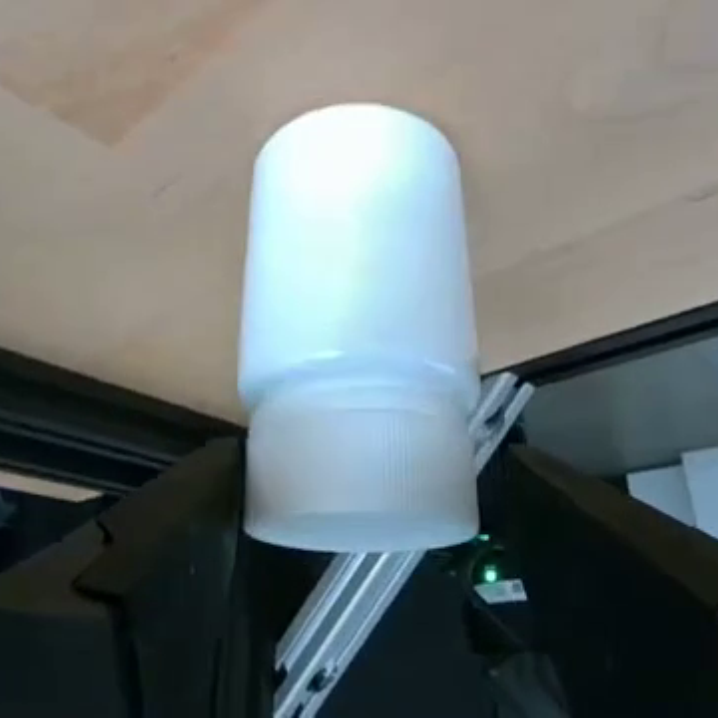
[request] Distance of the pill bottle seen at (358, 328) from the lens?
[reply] roughly 9.7 centimeters
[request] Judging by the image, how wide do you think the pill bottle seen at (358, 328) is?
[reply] roughly 3.9 centimeters
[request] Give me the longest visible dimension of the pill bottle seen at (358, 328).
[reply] roughly 7.8 centimeters
